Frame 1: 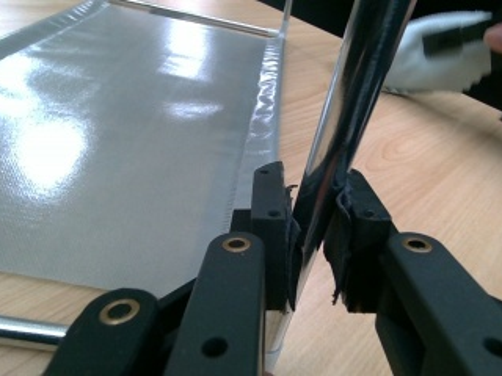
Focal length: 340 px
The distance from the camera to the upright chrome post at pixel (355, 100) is 0.08 m.
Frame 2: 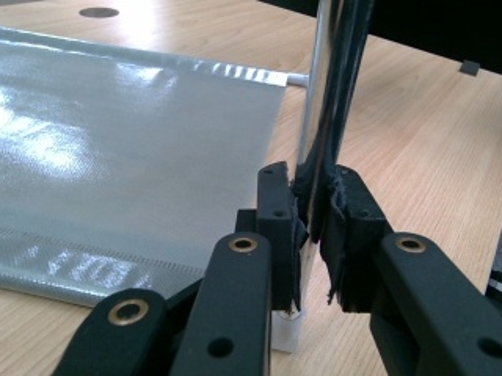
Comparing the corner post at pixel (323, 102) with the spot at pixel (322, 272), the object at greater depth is the spot at pixel (322, 272).
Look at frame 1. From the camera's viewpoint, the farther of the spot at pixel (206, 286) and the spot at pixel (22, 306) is the spot at pixel (22, 306).
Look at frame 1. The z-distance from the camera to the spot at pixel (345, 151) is 0.08 m.
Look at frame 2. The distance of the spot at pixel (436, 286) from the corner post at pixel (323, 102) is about 0.05 m.
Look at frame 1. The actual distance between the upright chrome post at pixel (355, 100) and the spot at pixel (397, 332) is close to 0.05 m.
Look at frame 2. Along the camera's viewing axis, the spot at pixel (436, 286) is 0.06 m out.
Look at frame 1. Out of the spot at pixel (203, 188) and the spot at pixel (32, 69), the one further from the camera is the spot at pixel (32, 69).
